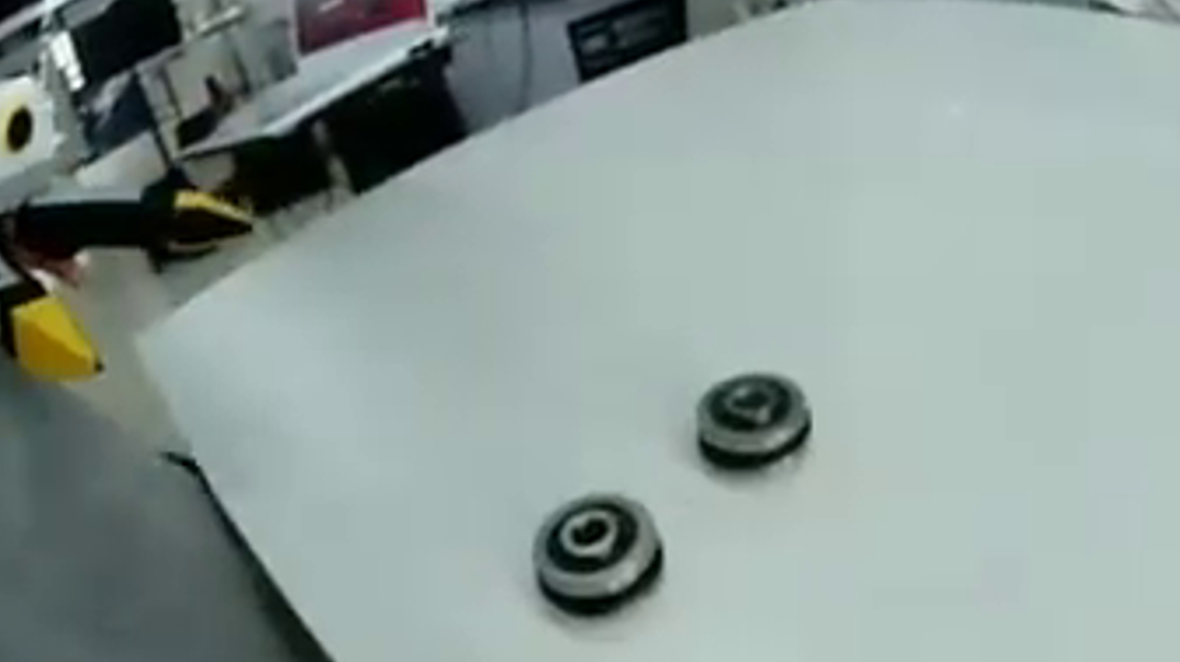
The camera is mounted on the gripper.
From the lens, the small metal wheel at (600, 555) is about 0.227 meters away.
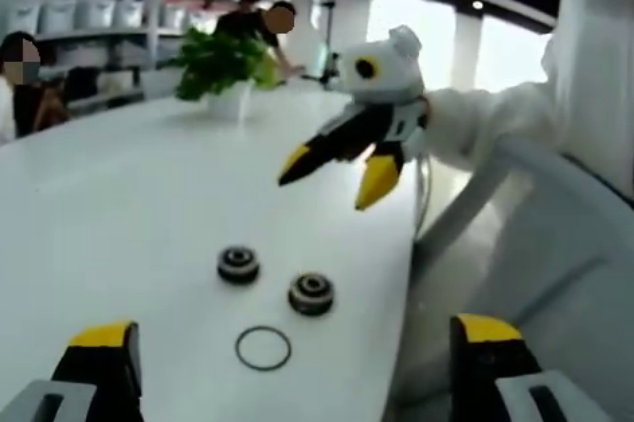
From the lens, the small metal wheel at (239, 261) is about 0.269 meters away.
